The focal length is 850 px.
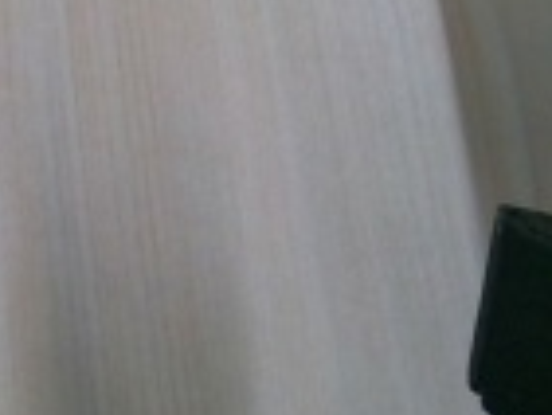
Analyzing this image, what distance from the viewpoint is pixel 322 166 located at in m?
0.167

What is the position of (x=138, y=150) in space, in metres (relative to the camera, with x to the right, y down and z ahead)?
(-0.026, -0.011, 0.159)

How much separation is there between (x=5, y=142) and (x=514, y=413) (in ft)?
0.336

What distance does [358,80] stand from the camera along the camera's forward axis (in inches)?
6.72

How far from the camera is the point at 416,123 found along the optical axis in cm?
17.2

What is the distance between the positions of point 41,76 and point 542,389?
0.107m

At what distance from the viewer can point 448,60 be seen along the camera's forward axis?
0.175 metres

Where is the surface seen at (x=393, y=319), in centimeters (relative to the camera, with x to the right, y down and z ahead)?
(2.0, 2.0, 16.7)

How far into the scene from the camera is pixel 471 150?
0.570 ft

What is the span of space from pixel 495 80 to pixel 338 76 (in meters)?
0.030

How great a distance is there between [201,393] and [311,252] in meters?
0.033

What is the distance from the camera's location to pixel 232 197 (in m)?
0.163

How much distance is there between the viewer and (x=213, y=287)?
16.0 centimetres

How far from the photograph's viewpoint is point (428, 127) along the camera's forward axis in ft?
0.566

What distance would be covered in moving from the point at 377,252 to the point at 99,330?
54 millimetres

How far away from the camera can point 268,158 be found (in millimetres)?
165

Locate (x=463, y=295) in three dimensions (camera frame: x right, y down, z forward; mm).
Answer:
(33, 16, 170)

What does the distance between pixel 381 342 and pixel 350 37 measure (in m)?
0.058
